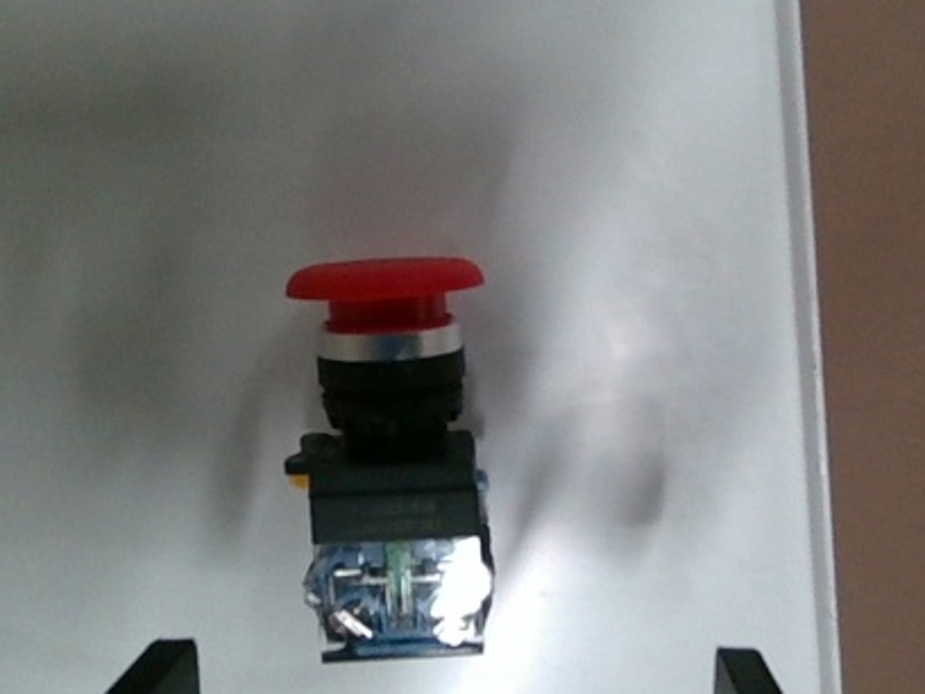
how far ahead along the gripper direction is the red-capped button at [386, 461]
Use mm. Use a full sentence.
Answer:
Along where the gripper points, the separation between its tips and the red-capped button at [386, 461] is 13 millimetres.
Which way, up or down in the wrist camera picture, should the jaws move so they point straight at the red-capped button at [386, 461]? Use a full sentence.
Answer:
To be aimed dead at the red-capped button at [386, 461], I should move in my camera view up.
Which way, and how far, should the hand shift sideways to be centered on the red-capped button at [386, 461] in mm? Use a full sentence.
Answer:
In the left-right direction, the red-capped button at [386, 461] is displaced from the claw by 16 millimetres to the left.
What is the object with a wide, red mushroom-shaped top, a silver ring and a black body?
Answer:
It is a push-button switch, like an emergency stop.
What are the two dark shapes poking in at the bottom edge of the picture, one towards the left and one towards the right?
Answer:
The gripper's fingertips
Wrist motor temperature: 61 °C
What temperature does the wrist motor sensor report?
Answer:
The wrist motor sensor reports 61 °C.
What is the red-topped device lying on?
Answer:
It is lying on a pale grey, slightly shiny surface.
